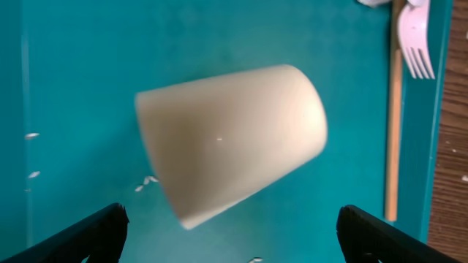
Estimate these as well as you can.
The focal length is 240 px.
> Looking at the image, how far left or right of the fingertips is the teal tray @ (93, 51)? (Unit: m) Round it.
That's 0.10m left.
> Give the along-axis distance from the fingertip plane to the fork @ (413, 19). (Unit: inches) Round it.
Around 4in forward.
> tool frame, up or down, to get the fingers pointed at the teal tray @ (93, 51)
It's up.
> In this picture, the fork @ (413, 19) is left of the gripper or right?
Right!
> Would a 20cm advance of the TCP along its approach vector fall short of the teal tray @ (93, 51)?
No.
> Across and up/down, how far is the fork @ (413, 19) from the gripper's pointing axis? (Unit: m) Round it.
Move 0.12m right and 0.07m up.
